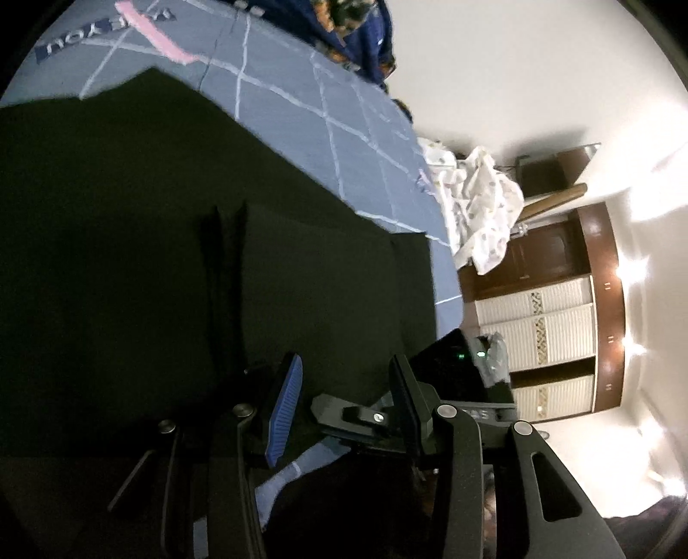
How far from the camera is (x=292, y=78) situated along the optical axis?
22.5 centimetres

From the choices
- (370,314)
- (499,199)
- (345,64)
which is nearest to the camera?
(370,314)

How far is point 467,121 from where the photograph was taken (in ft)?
2.712

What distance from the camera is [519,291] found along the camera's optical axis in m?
3.498

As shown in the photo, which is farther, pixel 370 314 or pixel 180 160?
pixel 370 314

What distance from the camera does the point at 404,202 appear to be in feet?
1.340

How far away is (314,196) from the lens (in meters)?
0.193

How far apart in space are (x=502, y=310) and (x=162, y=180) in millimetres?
4401

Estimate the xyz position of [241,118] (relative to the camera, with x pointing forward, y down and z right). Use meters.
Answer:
(0.164, -0.135, -0.081)

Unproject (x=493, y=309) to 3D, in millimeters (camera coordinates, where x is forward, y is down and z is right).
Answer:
(3731, 294, 2344)

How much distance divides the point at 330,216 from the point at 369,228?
65 millimetres

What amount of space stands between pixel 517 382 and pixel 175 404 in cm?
484.4

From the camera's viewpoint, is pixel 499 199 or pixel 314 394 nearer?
pixel 314 394

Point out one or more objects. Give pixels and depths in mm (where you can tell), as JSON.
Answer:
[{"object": "blue bedsheet", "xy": [300, 99], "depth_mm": 230}, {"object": "dark pants", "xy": [151, 236], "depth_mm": 93}, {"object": "wooden wardrobe", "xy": [559, 322], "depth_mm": 3178}, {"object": "white patterned cloth", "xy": [477, 207], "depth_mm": 979}, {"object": "dark blue floral cloth", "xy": [356, 34]}]

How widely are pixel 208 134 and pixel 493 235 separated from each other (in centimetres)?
116.4

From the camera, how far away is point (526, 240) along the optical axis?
3.354 meters

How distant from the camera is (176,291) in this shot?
10.3 cm

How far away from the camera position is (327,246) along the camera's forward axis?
0.632 ft
